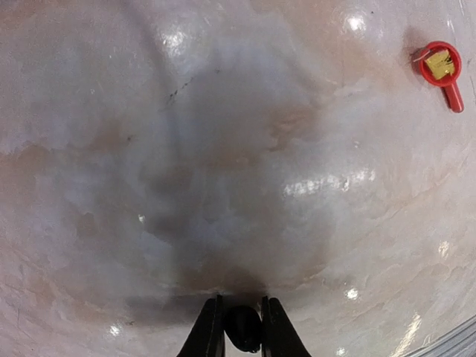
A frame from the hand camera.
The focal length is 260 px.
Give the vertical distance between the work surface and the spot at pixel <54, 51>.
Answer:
0.0 centimeters
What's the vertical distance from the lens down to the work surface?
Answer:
7.3 centimeters
